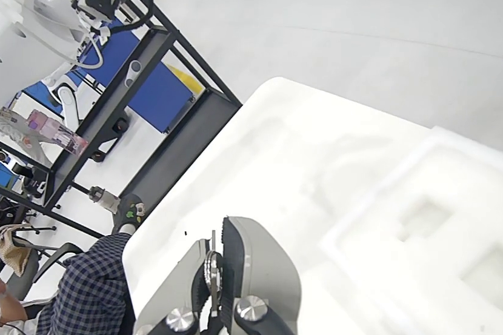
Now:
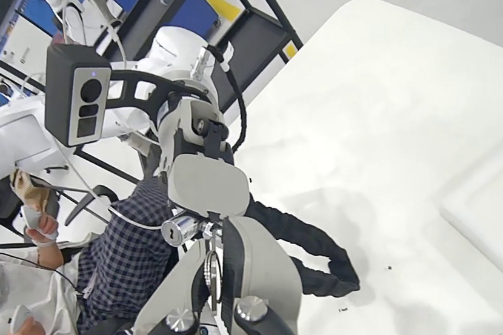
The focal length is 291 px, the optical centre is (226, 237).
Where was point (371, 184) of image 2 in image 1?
[277, 232]
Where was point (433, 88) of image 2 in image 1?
[324, 148]
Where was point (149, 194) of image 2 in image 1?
[105, 249]
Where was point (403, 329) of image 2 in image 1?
out of view
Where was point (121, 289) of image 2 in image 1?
out of view
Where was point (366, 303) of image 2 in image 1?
out of view
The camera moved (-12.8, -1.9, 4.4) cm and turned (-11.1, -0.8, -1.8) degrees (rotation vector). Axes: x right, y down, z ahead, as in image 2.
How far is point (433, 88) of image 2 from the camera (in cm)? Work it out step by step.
In image 1: (324, 148)
Lens distortion: too large to triangulate
Estimated depth: about 41.0 cm
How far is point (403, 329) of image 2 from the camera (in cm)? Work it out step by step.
In image 1: out of view, so can't triangulate
Estimated depth: about 35.7 cm
